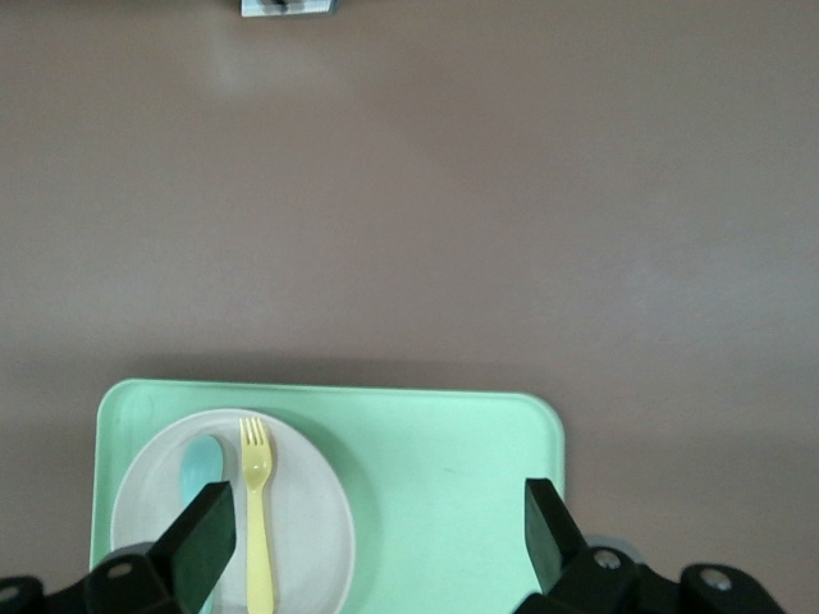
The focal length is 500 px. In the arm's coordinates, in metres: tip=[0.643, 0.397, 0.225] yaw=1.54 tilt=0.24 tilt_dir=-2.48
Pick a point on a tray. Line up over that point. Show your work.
Tray: pixel (433, 466)
Going straight down, the gripper lands at: (441, 406)
Error right in the picture ≈ -0.008 m
Error up in the picture ≈ -0.046 m
Picture right, in the arm's axes = (cos(yaw), sin(yaw)) = (cos(1.54), sin(1.54)) = (0.031, 1.000)
Picture up, in the arm's axes = (-sin(yaw), cos(yaw)) = (-1.000, 0.031)
Move = error right * picture right + error up * picture up = -0.008 * (0.031, 1.000) + (-0.046) * (-1.000, 0.031) = (0.046, -0.009) m
New position = tip + move = (0.643, 0.397) + (0.046, -0.009) = (0.689, 0.388) m
Distance to move = sqrt(0.046^2 + (-0.009)^2) = 0.047 m
Lined up before the move (within 0.02 m)? 0.047 >= 0.02, so no
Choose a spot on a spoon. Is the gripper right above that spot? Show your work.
Spoon: pixel (202, 461)
Going straight down, the gripper lands at: (441, 406)
Error right in the picture ≈ -0.184 m
Error up in the picture ≈ -0.040 m
Picture right, in the arm's axes = (cos(yaw), sin(yaw)) = (cos(1.54), sin(1.54)) = (0.031, 1.000)
Picture up, in the arm's axes = (-sin(yaw), cos(yaw)) = (-1.000, 0.031)
Move = error right * picture right + error up * picture up = -0.184 * (0.031, 1.000) + (-0.040) * (-1.000, 0.031) = (0.034, -0.185) m
New position = tip + move = (0.643, 0.397) + (0.034, -0.185) = (0.677, 0.212) m
Distance to move = sqrt(0.034^2 + (-0.185)^2) = 0.188 m
Lined up (within 0.02 m)? 0.188 >= 0.02, so no
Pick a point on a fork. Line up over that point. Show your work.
Fork: pixel (257, 448)
Going straight down, the gripper lands at: (441, 406)
Error right in the picture ≈ -0.142 m
Error up in the picture ≈ -0.030 m
Picture right, in the arm's axes = (cos(yaw), sin(yaw)) = (cos(1.54), sin(1.54)) = (0.031, 1.000)
Picture up, in the arm's axes = (-sin(yaw), cos(yaw)) = (-1.000, 0.031)
Move = error right * picture right + error up * picture up = -0.142 * (0.031, 1.000) + (-0.030) * (-1.000, 0.031) = (0.026, -0.143) m
New position = tip + move = (0.643, 0.397) + (0.026, -0.143) = (0.669, 0.254) m
Distance to move = sqrt(0.026^2 + (-0.143)^2) = 0.145 m
Lined up before the move (within 0.02 m)? 0.145 >= 0.02, so no
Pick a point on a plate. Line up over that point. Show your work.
Plate: pixel (305, 499)
Going straight down, the gripper lands at: (441, 406)
Error right in the picture ≈ -0.108 m
Error up in the picture ≈ -0.072 m
Picture right, in the arm's axes = (cos(yaw), sin(yaw)) = (cos(1.54), sin(1.54)) = (0.031, 1.000)
Picture up, in the arm's axes = (-sin(yaw), cos(yaw)) = (-1.000, 0.031)
Move = error right * picture right + error up * picture up = -0.108 * (0.031, 1.000) + (-0.072) * (-1.000, 0.031) = (0.069, -0.110) m
New position = tip + move = (0.643, 0.397) + (0.069, -0.110) = (0.712, 0.287) m
Distance to move = sqrt(0.069^2 + (-0.110)^2) = 0.130 m
Lined up before the move (within 0.02 m)? 0.130 >= 0.02, so no
